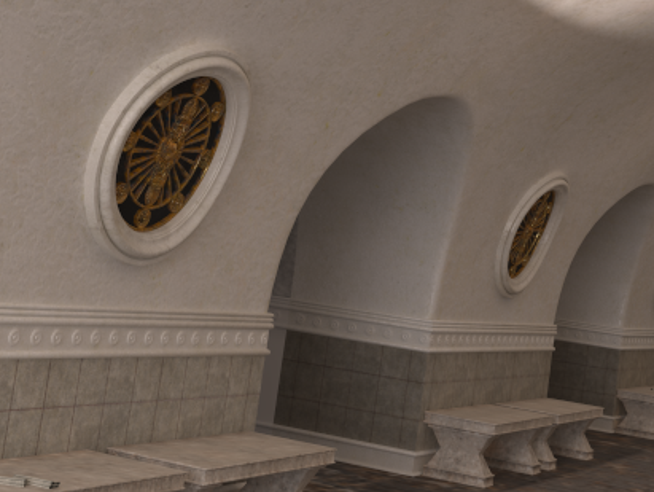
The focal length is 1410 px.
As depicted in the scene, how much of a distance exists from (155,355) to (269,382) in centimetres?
422

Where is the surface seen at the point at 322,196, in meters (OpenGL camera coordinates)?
(-0.04, 0.41, -11.73)

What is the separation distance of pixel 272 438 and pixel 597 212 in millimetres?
6565

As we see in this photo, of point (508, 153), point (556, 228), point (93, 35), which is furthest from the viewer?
point (556, 228)

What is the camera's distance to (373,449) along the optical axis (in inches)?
454

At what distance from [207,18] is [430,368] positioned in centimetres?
509

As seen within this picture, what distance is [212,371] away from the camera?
332 inches

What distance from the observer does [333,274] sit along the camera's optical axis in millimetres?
11795

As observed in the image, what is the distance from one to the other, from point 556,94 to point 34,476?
6.04 metres

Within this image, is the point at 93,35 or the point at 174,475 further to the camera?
the point at 174,475

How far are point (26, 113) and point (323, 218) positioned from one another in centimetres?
556

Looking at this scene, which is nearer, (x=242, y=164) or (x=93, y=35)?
(x=93, y=35)

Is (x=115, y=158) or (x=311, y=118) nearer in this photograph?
(x=115, y=158)

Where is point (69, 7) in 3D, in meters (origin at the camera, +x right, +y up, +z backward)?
(-1.14, 1.05, -6.23)

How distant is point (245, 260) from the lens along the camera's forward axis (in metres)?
8.56

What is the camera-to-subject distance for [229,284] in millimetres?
8462

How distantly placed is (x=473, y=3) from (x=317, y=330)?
3859 millimetres

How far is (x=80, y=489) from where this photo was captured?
6.35 metres

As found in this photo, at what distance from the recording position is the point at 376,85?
29.2 ft

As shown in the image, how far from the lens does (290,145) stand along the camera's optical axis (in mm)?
8499

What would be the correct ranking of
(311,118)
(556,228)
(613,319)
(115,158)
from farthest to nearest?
(613,319)
(556,228)
(311,118)
(115,158)

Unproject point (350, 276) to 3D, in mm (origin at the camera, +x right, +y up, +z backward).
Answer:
(200, -244, -11723)

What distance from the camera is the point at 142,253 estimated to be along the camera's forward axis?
24.3 feet
